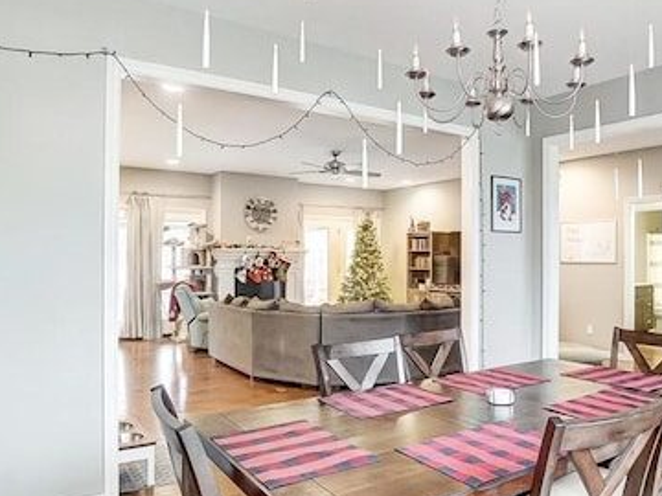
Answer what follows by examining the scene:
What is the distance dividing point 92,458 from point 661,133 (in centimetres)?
570

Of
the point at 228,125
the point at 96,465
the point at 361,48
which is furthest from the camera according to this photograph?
the point at 228,125

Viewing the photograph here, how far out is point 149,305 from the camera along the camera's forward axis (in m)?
8.88

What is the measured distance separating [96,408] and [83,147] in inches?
51.0

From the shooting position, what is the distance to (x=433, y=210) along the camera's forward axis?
32.5 ft

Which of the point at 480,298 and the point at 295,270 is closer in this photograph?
the point at 480,298

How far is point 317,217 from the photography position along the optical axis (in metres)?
10.4

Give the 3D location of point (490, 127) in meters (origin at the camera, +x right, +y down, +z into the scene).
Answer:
(1.29, -0.97, 4.38)

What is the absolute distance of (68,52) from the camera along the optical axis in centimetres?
295

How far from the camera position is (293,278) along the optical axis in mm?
9337

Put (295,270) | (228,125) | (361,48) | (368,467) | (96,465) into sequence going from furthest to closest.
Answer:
(295,270) → (228,125) → (361,48) → (96,465) → (368,467)

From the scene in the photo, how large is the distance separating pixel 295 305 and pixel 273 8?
10.2 ft

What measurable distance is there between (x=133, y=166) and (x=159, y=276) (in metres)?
1.68

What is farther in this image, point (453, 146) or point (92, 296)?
point (453, 146)

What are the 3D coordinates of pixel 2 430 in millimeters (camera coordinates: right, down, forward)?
(-1473, 843, 2720)

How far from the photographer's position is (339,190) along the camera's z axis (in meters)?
10.3

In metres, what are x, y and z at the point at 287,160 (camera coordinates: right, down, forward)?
(-0.55, -1.19, 7.85)

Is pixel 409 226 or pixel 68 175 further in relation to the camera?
pixel 409 226

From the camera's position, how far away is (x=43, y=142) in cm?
288

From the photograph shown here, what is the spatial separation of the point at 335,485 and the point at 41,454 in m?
2.05

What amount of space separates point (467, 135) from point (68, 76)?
2.71m

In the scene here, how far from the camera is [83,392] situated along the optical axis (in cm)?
289

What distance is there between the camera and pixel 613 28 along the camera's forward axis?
3163 millimetres
